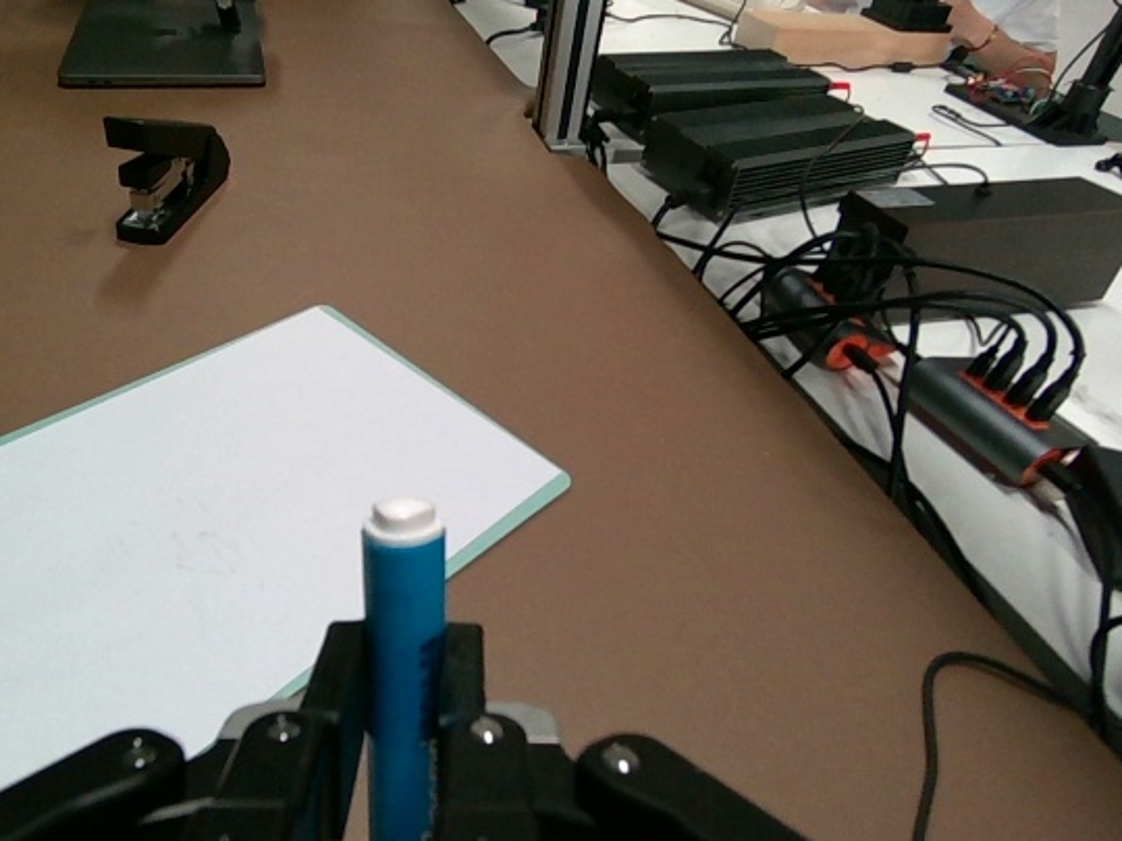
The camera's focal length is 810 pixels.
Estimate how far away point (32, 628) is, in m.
0.335
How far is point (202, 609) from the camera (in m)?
0.351
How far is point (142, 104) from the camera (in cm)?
80.8
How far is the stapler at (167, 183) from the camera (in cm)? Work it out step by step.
True span: about 8.7 cm
Endpoints: (167, 121), (167, 241)
Span in pixels = 241 - 121 = 120 px
Depth = focal length * true span / span in pixels = 810 * 8.7 / 120 = 58.7 cm
